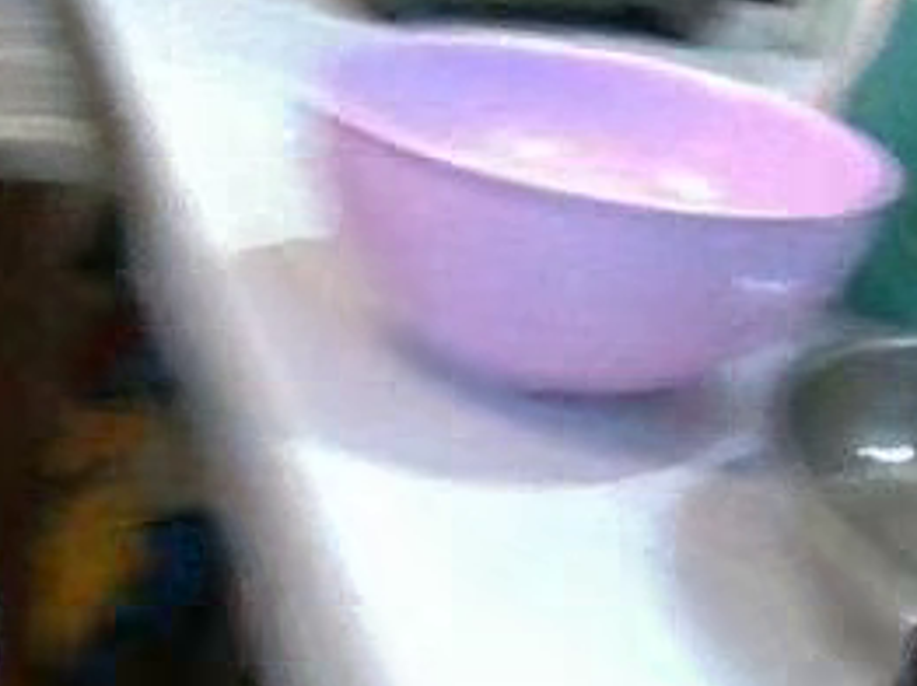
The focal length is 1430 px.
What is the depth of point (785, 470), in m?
0.292
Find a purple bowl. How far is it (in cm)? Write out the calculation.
Location: (568, 215)
Endpoints: (328, 172), (847, 271)
Size in pixels = sqrt((847 - 328)**2 + (271 - 172)**2) = 528 px
Actual size ~ 12.3 cm
Distance from the camera = focal length * actual size / size in pixels = 1430 * 12.3 / 528 = 33.3 cm
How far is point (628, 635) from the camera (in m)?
0.278
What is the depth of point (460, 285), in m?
0.336
